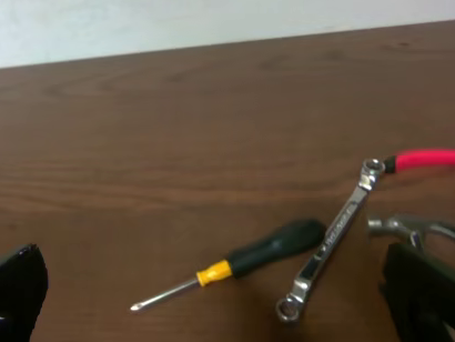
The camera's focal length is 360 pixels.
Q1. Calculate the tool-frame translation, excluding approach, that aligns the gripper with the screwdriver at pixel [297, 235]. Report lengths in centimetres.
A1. 6.5 centimetres right; 10.1 centimetres down

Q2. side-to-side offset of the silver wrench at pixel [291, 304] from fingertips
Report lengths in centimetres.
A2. 5.5 centimetres right

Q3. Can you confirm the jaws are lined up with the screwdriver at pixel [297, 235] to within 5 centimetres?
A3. no

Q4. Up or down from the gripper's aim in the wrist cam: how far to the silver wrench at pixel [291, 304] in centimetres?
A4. 12.6 centimetres down

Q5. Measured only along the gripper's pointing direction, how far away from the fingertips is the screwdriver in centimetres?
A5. around 13.8 centimetres

